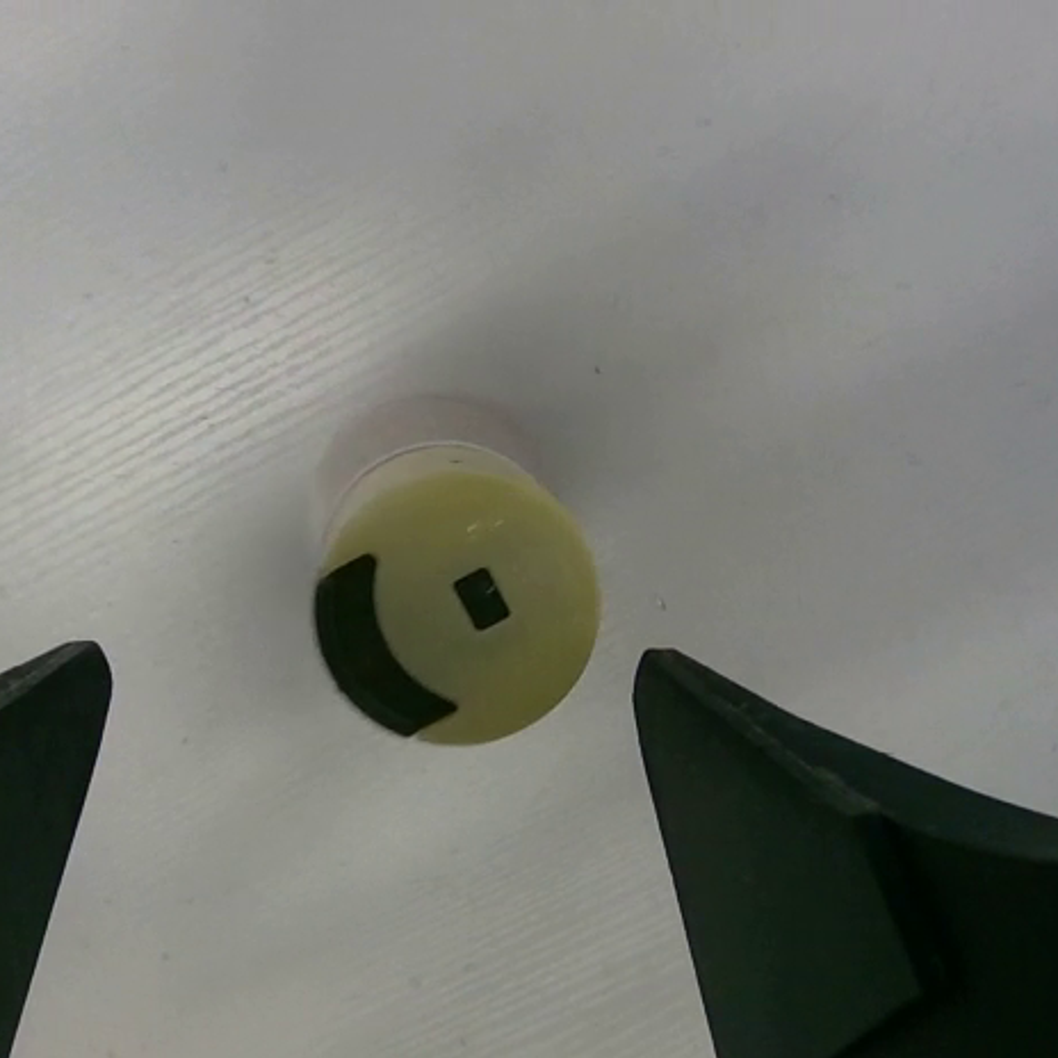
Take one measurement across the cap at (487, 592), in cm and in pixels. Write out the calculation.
Real span ≈ 4.3 cm
Endpoints: (318, 592), (598, 592)
Apparent span = 598 - 318 = 280 px
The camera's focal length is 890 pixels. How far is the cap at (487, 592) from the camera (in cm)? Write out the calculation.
Distance from the camera = focal length · real span / apparent span = 890 · 4.3 / 280 = 13.7 cm
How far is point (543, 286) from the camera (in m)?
0.233
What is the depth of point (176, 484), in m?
0.241
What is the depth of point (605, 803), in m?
0.264
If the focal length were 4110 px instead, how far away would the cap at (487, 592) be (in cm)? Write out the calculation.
Distance from the camera = focal length · real span / apparent span = 4110 · 4.3 / 280 = 63.1 cm
